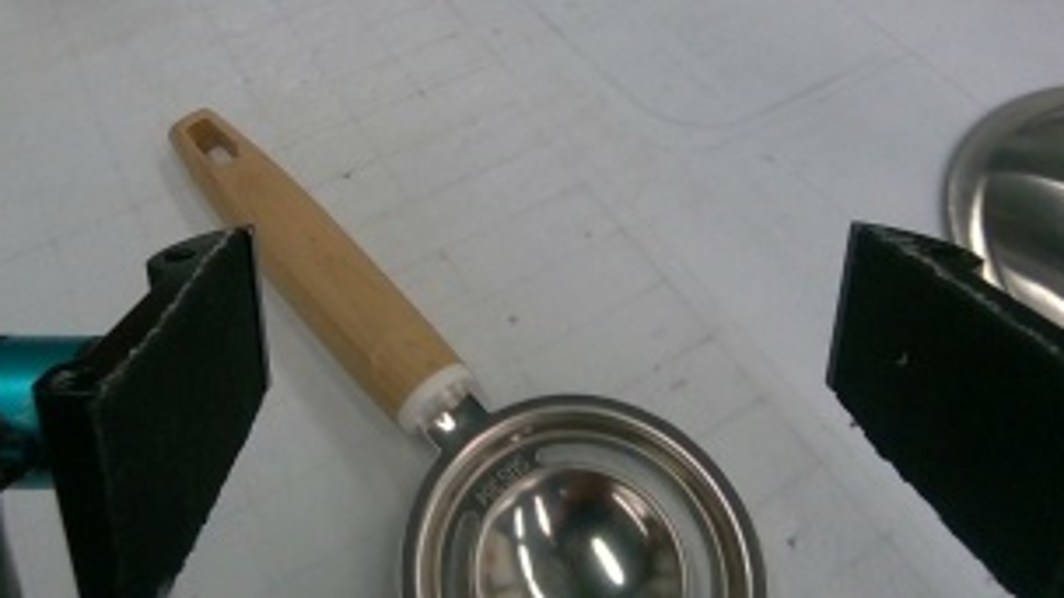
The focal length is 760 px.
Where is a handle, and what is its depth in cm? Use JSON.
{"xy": [383, 340], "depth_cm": 17.2}
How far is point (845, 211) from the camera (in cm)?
21.9
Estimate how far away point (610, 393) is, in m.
0.187
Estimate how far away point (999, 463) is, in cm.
7.4
